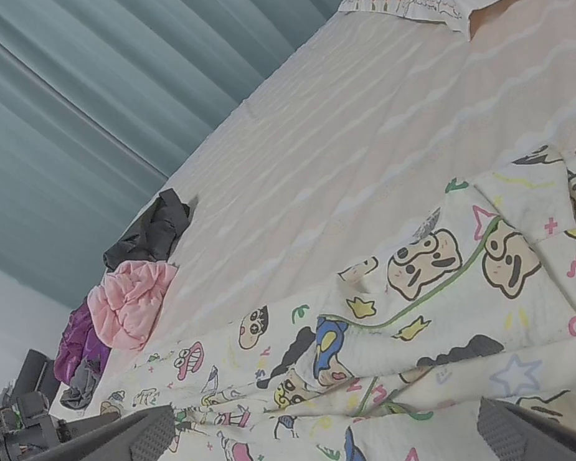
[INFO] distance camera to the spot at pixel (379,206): 28.5 centimetres
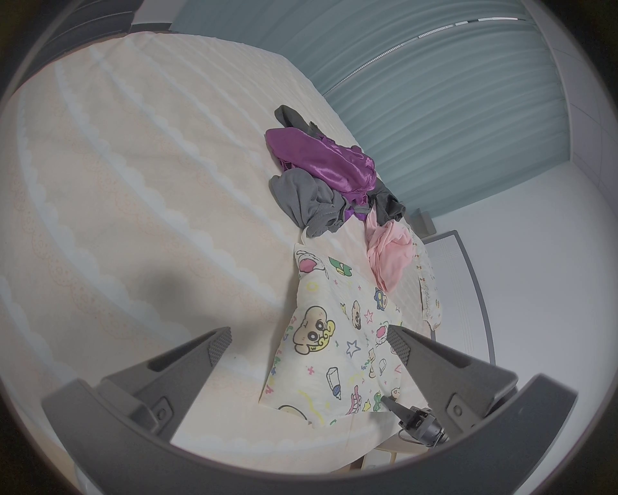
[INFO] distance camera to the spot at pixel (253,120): 24.9 centimetres
